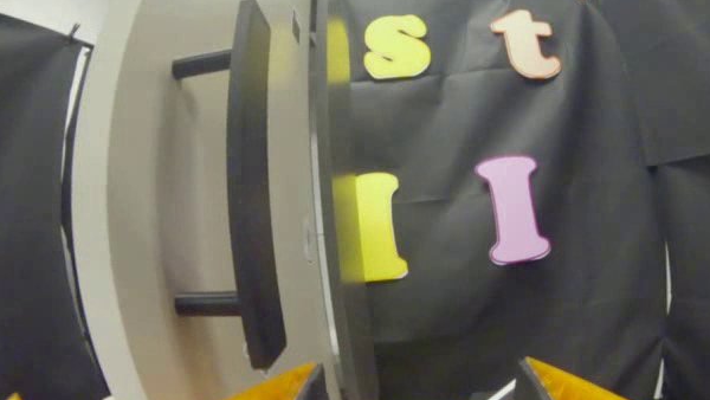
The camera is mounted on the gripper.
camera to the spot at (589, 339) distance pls ~78.2cm
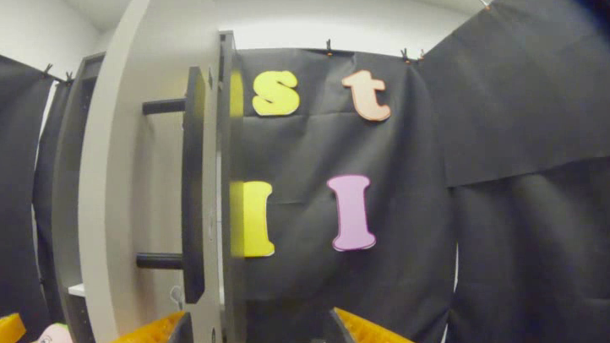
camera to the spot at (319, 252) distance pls ~90.4cm
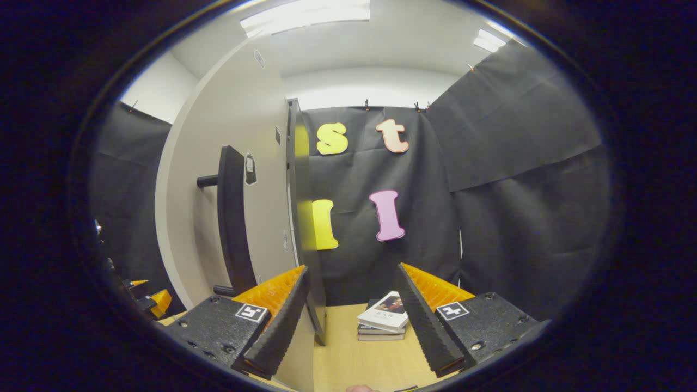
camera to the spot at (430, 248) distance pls ~86.6cm
